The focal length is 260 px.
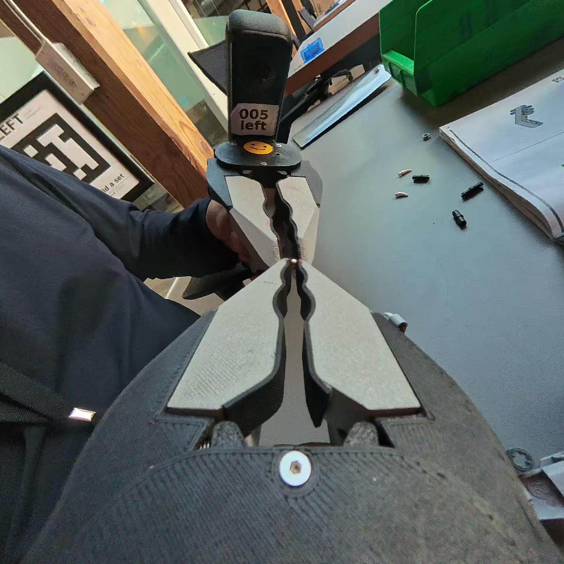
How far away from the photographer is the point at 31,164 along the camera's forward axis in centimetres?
33.2

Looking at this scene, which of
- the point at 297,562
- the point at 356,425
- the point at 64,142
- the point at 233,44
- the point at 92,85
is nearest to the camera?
the point at 297,562

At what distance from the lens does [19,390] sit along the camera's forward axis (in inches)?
7.87

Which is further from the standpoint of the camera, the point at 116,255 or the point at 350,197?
the point at 116,255

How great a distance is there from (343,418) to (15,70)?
3.883 meters

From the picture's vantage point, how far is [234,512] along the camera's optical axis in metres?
0.044

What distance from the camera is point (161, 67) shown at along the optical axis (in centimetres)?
374.6

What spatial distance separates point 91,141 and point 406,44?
0.700m

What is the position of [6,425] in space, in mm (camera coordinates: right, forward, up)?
(-198, 198, -104)

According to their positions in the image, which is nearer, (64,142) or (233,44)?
(233,44)

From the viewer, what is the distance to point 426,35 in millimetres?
278

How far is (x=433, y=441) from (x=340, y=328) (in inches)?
1.56

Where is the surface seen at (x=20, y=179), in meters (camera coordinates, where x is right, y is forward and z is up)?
(-0.275, 0.296, 0.108)

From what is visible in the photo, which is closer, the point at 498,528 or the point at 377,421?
the point at 498,528

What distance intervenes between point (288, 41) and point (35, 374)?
0.311 metres

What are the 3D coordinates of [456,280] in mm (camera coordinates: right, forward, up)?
(117, 170, 1)

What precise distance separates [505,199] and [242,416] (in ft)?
0.768

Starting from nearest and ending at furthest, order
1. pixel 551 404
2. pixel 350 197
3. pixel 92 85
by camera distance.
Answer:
pixel 551 404 → pixel 350 197 → pixel 92 85

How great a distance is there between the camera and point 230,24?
17.6cm

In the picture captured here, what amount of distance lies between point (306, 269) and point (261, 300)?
0.031m

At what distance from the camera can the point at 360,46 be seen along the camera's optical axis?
24.27 inches

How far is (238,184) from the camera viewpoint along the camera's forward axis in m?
0.200

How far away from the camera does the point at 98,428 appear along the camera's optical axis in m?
0.062
